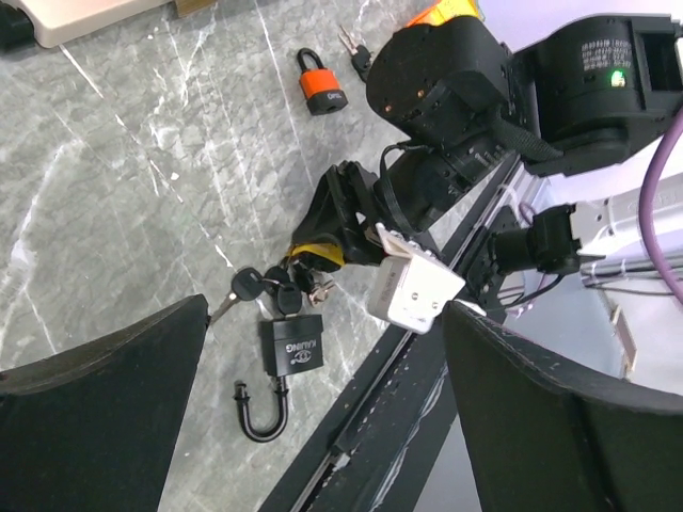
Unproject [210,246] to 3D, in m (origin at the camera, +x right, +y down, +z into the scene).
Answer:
(-0.109, -0.010, 0.353)

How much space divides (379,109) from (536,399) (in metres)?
0.201

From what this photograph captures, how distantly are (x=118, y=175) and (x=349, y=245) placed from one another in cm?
18.3

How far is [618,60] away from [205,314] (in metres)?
0.247

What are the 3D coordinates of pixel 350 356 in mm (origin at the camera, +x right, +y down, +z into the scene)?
(11, 101, 432)

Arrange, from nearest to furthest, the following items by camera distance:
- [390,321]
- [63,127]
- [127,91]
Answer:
[390,321] < [63,127] < [127,91]

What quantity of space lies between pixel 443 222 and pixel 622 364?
0.684 meters

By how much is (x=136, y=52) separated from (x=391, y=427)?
429mm

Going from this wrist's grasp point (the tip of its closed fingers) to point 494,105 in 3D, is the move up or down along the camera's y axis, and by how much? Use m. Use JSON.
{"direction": "up", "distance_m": 0.105}

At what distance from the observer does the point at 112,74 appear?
0.324 metres

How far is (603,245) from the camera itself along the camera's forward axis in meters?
0.491

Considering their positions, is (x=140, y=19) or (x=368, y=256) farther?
(x=140, y=19)

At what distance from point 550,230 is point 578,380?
1.712 ft

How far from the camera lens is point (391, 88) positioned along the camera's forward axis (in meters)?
0.239

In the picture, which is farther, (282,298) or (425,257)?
(282,298)

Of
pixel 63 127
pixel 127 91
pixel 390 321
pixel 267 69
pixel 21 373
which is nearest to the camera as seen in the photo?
pixel 21 373

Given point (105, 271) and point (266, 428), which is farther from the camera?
point (266, 428)

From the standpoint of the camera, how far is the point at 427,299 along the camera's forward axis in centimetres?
26.3

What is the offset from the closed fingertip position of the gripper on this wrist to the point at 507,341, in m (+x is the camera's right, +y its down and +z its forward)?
(0.047, 0.003, -0.048)

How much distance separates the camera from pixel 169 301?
0.323 meters

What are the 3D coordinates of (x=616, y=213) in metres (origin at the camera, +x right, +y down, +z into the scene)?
(0.314, -0.051, 0.470)

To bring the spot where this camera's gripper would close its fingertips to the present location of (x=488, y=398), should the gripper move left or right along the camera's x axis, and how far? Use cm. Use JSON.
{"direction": "right", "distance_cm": 4.3}

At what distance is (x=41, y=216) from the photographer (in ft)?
0.912

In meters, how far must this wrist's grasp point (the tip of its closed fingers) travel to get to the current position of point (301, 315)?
0.254

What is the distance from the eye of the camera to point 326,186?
36.2 cm

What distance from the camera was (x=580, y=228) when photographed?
1.661 feet

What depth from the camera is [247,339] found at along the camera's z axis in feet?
1.181
